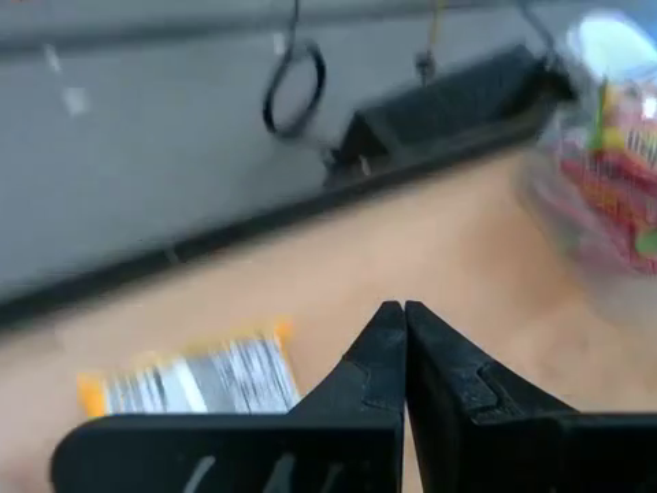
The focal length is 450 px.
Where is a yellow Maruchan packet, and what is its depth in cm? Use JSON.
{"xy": [229, 375], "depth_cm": 25.4}
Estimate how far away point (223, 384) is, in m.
0.250
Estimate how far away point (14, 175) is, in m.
1.108
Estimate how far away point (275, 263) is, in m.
0.328
